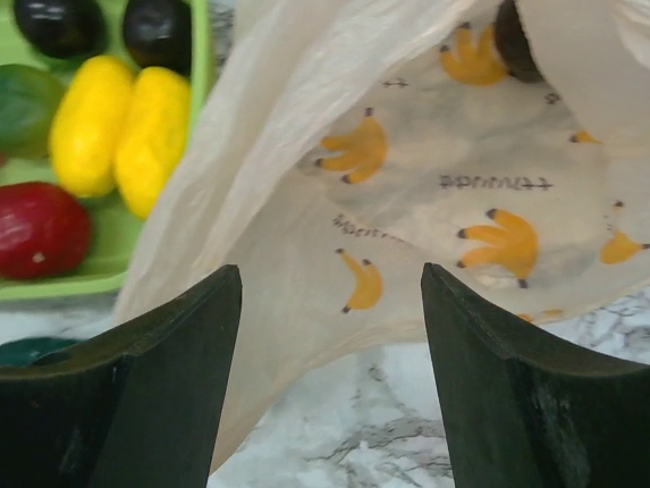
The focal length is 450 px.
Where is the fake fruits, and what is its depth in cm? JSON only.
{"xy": [152, 136], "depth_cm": 31.0}
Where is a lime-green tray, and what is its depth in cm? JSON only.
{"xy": [196, 11], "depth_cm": 29.8}
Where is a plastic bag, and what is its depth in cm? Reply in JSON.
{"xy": [437, 204], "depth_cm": 34.0}
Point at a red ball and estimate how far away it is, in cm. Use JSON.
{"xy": [28, 228], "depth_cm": 29.8}
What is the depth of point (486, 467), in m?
0.08
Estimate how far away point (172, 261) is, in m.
0.19
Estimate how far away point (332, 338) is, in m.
0.26
